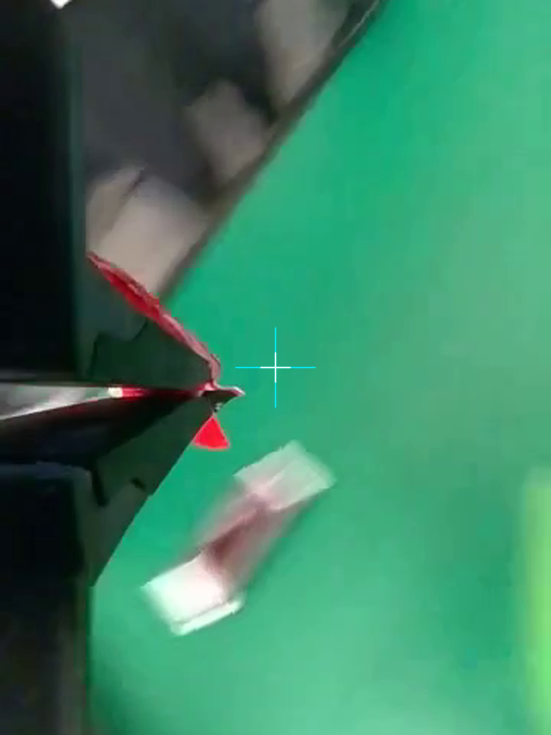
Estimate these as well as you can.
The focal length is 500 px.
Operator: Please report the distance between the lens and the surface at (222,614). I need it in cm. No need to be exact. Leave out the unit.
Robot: 24
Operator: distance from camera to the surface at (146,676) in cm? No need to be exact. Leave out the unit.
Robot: 24
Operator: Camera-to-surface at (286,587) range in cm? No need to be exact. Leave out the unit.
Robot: 23
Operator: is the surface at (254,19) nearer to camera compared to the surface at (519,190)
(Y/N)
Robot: N
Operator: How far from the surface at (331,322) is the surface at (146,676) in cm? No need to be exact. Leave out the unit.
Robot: 20
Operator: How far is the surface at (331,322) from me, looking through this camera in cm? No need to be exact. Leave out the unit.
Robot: 26
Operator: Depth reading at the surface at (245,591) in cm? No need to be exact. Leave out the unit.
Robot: 23
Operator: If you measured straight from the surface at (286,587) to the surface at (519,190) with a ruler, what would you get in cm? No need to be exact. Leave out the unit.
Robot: 22
